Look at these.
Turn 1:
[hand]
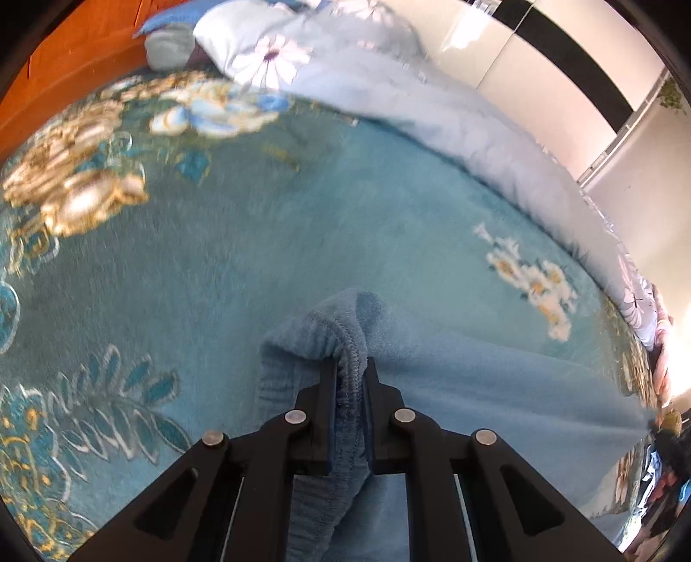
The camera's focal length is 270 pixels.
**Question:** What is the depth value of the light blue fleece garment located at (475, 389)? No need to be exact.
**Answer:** Approximately 6 inches

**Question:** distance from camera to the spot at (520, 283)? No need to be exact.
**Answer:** Approximately 10 inches

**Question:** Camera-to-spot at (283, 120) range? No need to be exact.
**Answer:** Approximately 10 inches

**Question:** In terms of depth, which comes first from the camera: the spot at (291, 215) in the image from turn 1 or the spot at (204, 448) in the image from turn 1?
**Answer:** The spot at (204, 448) in the image from turn 1

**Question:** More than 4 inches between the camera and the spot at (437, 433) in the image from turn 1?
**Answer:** No

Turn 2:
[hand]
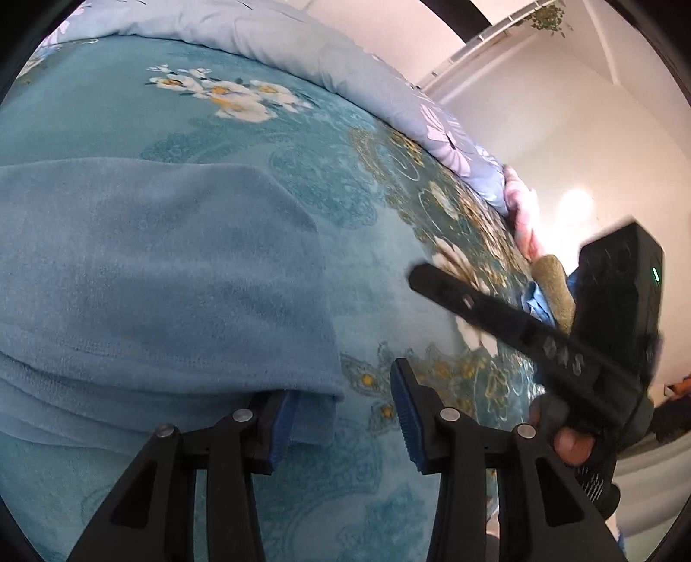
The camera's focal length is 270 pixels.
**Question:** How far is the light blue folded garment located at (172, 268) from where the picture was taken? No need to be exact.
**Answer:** Approximately 3 inches

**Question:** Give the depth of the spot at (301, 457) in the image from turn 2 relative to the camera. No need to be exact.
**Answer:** Approximately 5 inches

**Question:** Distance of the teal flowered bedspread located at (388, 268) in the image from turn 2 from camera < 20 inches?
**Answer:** Yes

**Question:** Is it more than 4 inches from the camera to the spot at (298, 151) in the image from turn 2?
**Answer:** Yes

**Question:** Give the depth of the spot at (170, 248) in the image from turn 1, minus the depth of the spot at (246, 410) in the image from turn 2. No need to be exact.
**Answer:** 3 inches

